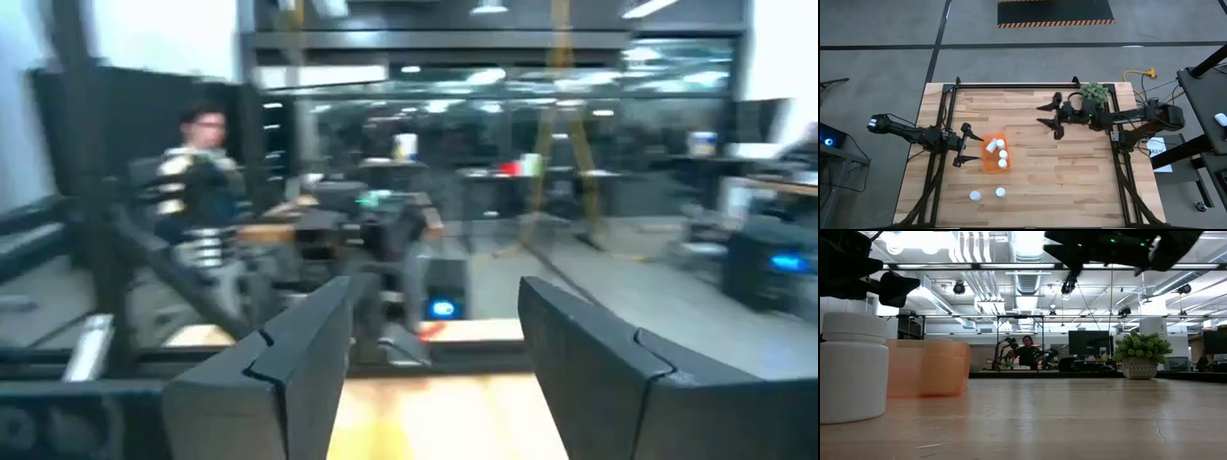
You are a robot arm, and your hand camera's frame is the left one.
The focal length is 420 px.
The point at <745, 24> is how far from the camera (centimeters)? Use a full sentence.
The distance between the lens and the point at <745, 24> is 414.6cm.
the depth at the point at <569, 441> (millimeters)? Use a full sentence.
The point at <569, 441> has a depth from the camera of 83mm.
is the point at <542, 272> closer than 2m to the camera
No
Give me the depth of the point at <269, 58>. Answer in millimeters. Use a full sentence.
The camera sees the point at <269, 58> at a depth of 4372mm.
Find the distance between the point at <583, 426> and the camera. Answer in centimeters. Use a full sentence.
The distance between the lens and the point at <583, 426> is 7.8cm.
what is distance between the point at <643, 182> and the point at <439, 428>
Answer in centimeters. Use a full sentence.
The segment joining the point at <643, 182> and the point at <439, 428> has a length of 480.7cm.
